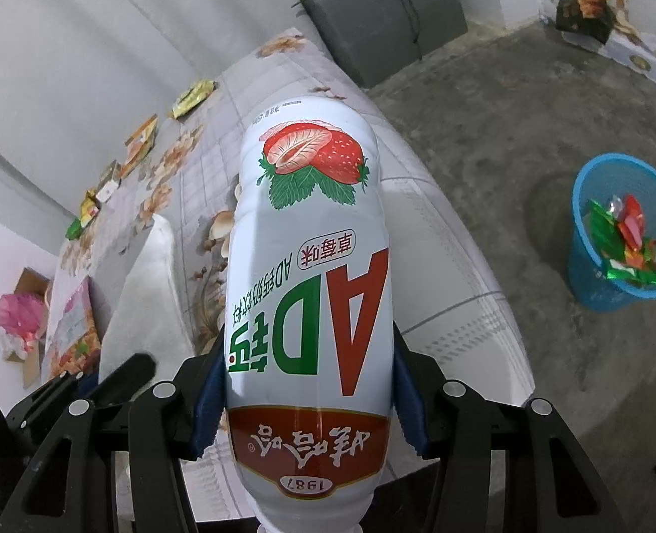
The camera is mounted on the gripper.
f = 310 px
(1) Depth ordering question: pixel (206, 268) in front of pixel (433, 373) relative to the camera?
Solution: no
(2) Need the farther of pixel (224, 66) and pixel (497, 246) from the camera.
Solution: pixel (224, 66)
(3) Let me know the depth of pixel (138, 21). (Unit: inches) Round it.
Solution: 23
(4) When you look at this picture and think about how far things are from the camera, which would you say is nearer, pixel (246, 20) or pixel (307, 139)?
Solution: pixel (307, 139)
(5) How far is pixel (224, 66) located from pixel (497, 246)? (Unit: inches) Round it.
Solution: 38
